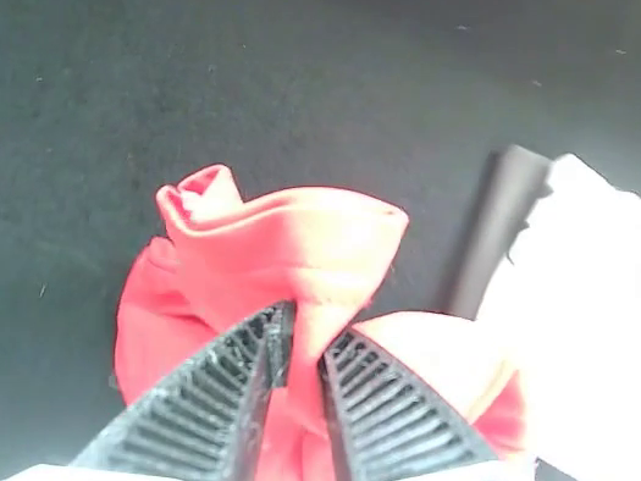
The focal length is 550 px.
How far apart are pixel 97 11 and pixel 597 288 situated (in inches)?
11.91

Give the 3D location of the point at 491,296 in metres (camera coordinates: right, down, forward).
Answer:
(0.089, 0.029, 0.283)

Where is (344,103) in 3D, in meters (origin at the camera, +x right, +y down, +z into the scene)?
(0.014, -0.077, 0.309)

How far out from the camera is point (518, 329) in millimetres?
280

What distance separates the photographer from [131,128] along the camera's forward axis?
29.5cm

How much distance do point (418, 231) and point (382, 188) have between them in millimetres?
31

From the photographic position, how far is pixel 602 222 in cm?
28.4

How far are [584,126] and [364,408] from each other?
0.289 m

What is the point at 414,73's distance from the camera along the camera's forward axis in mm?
316

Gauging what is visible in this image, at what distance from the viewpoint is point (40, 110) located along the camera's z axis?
29.1cm

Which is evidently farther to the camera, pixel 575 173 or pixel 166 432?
pixel 575 173

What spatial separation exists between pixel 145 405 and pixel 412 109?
255mm

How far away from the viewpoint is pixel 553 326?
0.925 ft

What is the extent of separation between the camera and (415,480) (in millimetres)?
79

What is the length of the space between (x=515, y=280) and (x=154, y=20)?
0.237 metres

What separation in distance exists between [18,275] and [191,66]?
0.459 feet

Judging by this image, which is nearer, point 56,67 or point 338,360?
point 338,360

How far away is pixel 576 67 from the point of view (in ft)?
1.077

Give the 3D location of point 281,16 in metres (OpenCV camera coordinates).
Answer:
(-0.022, -0.125, 0.309)

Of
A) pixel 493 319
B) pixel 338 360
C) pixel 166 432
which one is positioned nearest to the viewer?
pixel 166 432

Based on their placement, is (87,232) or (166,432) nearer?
(166,432)

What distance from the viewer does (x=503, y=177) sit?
306mm

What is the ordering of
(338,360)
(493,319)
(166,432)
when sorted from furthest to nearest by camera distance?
1. (493,319)
2. (338,360)
3. (166,432)
